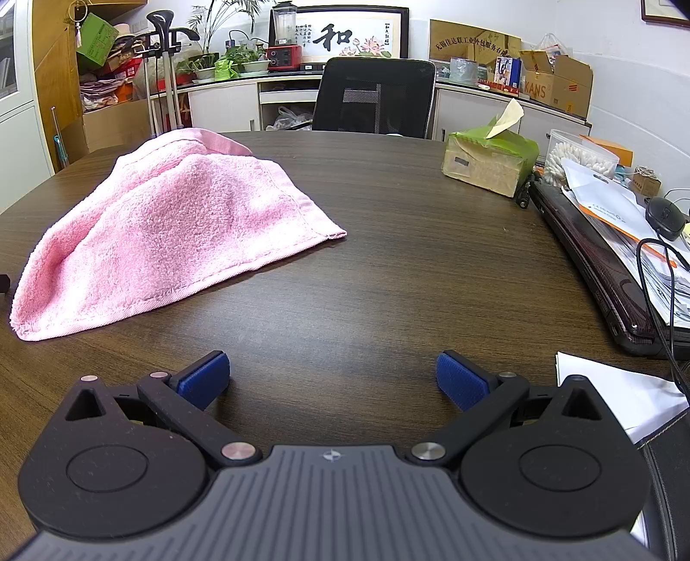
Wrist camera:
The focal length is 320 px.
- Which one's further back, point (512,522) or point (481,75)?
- point (481,75)
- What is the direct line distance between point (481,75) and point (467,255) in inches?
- 66.9 inches
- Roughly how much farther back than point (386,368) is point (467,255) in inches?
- 3.0 inches
